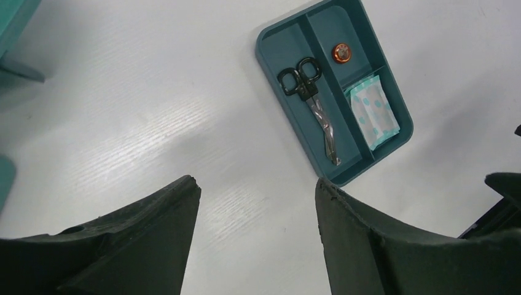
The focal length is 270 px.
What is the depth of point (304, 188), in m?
0.356
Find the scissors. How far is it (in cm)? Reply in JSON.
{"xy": [306, 89], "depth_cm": 34.3}
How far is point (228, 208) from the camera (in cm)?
32.9
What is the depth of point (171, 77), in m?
0.302
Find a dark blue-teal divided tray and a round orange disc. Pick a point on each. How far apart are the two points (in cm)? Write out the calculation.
Dark blue-teal divided tray: pixel (332, 24), depth: about 35.4 cm
Round orange disc: pixel (341, 50), depth: about 35.1 cm
Offset in the image plane: about 3.8 cm
Depth offset = 35.4 - 35.1 = 0.3 cm
Total distance = sqrt(offset in the image plane^2 + depth offset^2) = sqrt(3.8^2 + 0.3^2) = 3.8 cm
